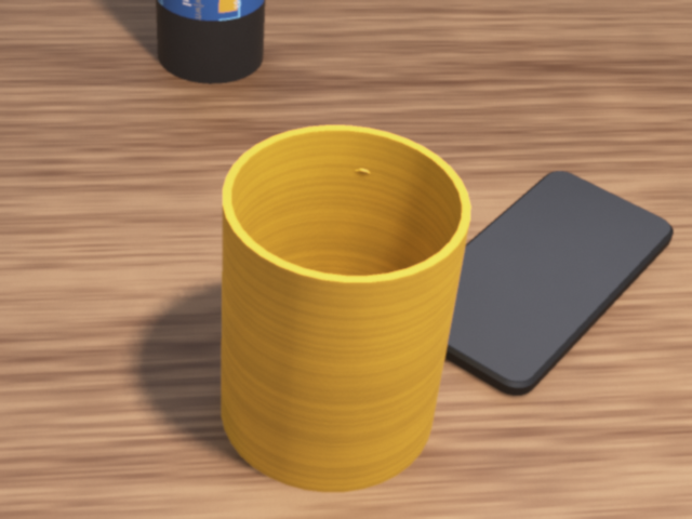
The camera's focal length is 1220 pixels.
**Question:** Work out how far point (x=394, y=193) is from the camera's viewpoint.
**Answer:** roughly 47.1 centimetres

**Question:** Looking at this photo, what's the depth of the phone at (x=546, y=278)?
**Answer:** roughly 55.8 centimetres

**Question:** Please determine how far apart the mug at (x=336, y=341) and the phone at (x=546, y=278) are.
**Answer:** roughly 17.4 centimetres

